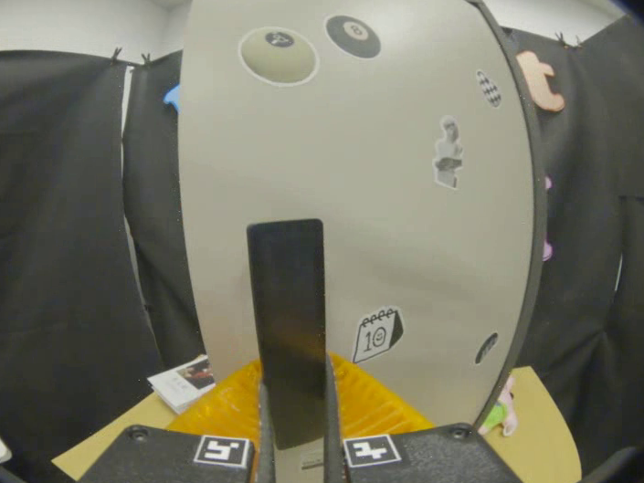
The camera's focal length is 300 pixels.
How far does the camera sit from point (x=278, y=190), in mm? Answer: I'd say 113 millimetres.
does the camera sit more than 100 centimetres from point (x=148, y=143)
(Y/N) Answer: N
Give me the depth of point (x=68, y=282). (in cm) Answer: Looks like 62.9 centimetres.
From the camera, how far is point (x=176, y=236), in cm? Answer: Maybe 79.2 centimetres.
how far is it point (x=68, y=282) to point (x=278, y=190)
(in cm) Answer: ~89.3 centimetres
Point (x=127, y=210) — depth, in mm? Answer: The camera is 791 millimetres from point (x=127, y=210).
